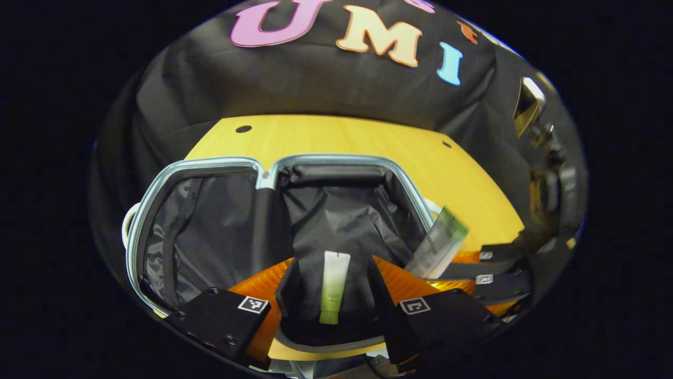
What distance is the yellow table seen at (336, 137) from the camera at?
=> roughly 49.7 cm
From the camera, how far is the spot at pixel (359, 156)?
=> roughly 29.8 cm
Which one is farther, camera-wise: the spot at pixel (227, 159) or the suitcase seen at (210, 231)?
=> the spot at pixel (227, 159)
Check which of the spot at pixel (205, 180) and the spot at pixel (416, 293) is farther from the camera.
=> the spot at pixel (205, 180)
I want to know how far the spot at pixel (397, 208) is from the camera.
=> roughly 27.6 cm
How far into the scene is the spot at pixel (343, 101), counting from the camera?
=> roughly 54.5 cm
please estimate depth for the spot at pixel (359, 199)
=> roughly 31.0 cm
